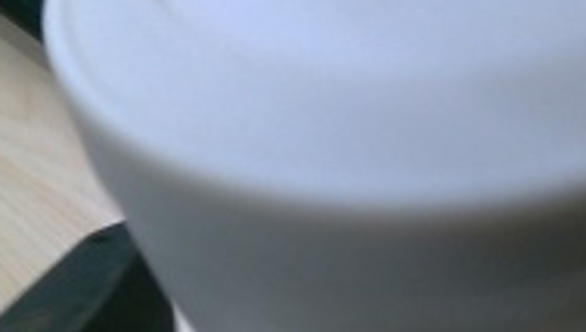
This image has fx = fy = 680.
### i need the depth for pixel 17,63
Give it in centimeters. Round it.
around 28 centimeters

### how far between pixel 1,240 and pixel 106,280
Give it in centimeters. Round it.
around 15 centimeters

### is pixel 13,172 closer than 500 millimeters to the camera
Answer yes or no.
yes

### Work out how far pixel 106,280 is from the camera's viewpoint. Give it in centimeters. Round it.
around 8 centimeters

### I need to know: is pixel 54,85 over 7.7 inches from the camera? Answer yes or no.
yes

